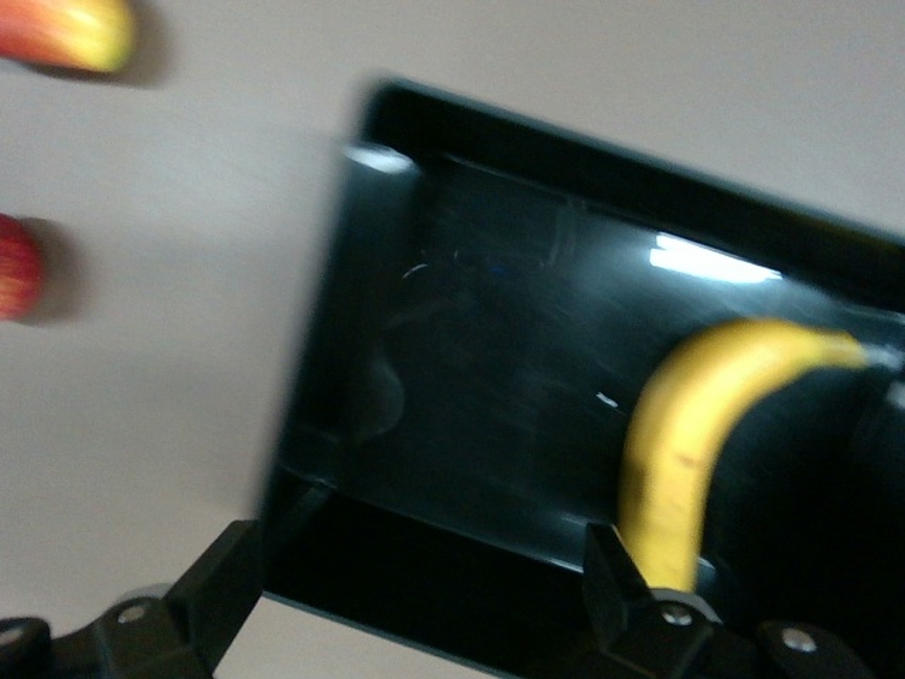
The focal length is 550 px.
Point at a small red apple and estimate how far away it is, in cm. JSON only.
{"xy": [16, 270], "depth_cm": 32.2}
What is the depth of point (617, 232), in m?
0.315
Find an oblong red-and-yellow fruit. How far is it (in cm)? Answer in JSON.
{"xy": [64, 30], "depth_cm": 28.4}
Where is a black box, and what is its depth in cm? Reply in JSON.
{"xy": [482, 340], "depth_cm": 33.2}
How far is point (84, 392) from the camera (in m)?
0.364
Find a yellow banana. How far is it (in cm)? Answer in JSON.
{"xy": [686, 439], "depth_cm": 29.1}
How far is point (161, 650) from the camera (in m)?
0.095
